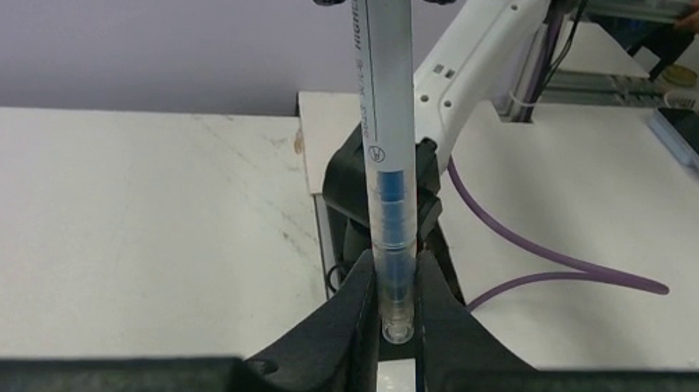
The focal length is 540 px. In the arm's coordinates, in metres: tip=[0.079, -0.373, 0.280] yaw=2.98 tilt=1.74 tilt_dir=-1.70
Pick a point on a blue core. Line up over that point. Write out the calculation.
Blue core: at (385, 111)
Spot straight below the gripper: below the image
Offset right in the image ≈ -0.010 m
Offset up in the image ≈ -0.017 m (as if seen from straight overhead; perspective puts the point's pixel above the landing spot)
Image right, in the arm's axes = (cos(yaw), sin(yaw)) = (cos(2.98), sin(2.98)) = (-0.987, 0.161)
Image up, in the arm's axes = (-sin(yaw), cos(yaw)) = (-0.161, -0.987)
Move = offset right * image right + offset up * image up = -0.010 * (-0.987, 0.161) + (-0.017) * (-0.161, -0.987) = (0.013, 0.015) m
Goal = tip + move = (0.079, -0.373) + (0.013, 0.015) = (0.092, -0.358) m
Distance to move = sqrt(0.013^2 + 0.015^2) = 0.01985 m
Lined up to begin with (within 0.02 m)? 0.01985 < 0.02, so yes
